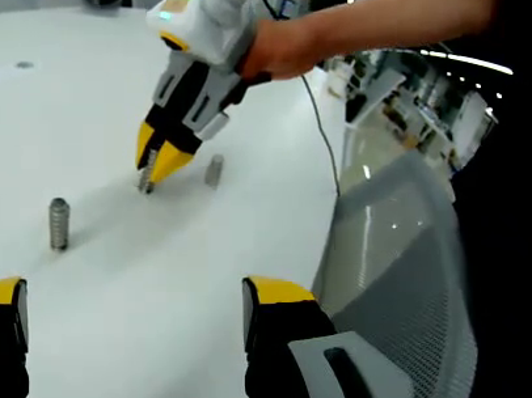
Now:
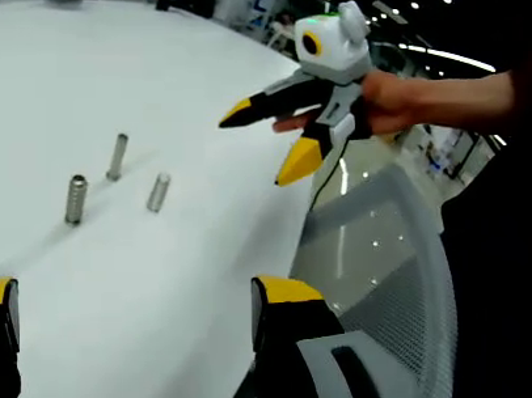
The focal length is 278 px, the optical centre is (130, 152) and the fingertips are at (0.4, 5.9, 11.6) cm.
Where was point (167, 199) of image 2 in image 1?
[221, 178]
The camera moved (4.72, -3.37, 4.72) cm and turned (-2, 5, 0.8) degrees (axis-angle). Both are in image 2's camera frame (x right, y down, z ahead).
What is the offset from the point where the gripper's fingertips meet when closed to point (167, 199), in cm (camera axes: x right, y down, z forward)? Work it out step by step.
Same point in image 1: (221, 178)
Lens distortion: small
Without the rotation = (221, 178) rotated by (2, -5, -0.8) degrees = (195, 167)
Parallax in y = 167 − 199 = -32 px
Pixels from centre = 167 − 152 = 15 px
Depth = (focal length × move down − pixels from centre × move ahead) ÷ parallax = (278 × (-3.37) − 15 × 4.72) ÷ (-32) = (-936.86 − 70.8) ÷ (-32) = -1007.66 ÷ (-32) = 31.5 cm
Right of the camera ≈ 4.4 cm
Down from the camera ≈ 5.5 cm
Offset = (right, down, depth) − fingertips = (4.4, 5.5, 31.5) − (0.4, 5.9, 11.6) = (4.0, -0.4, 19.9) cm
Would closing now pinch that exact spot? no
